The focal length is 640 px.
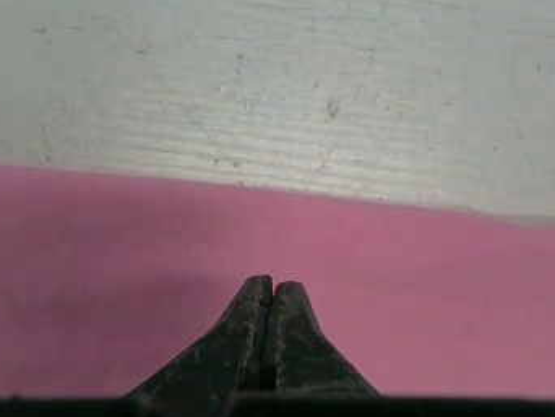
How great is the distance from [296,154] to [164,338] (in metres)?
0.07

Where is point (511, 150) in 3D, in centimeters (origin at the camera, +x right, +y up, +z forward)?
(8.1, 2.0, 21.9)

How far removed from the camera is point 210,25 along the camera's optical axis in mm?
200

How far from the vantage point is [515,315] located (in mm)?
218

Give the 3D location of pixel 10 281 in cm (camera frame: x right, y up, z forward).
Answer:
(-7.8, -2.2, 18.9)

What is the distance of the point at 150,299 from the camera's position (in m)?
0.20

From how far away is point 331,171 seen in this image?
8.15 inches

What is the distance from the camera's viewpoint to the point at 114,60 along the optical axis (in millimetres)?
195

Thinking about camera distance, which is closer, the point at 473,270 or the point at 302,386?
the point at 302,386

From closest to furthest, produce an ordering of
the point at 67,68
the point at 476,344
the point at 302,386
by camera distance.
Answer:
the point at 302,386, the point at 67,68, the point at 476,344

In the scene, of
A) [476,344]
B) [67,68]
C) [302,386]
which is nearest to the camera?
[302,386]

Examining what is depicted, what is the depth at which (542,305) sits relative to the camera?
0.721 feet

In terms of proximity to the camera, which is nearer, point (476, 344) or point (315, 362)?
point (315, 362)

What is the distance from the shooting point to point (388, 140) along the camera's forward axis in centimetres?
21.1

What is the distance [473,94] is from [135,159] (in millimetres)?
114

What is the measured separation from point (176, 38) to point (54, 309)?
0.09 meters

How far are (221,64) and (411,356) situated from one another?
0.372 feet

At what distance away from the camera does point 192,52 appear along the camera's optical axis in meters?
0.20

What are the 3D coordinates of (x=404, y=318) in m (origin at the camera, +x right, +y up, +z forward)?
(0.043, -0.037, 0.210)

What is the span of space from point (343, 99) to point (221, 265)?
2.61 inches

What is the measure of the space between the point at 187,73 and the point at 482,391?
14.4 centimetres

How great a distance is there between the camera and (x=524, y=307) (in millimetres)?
218

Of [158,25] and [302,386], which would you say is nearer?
[302,386]
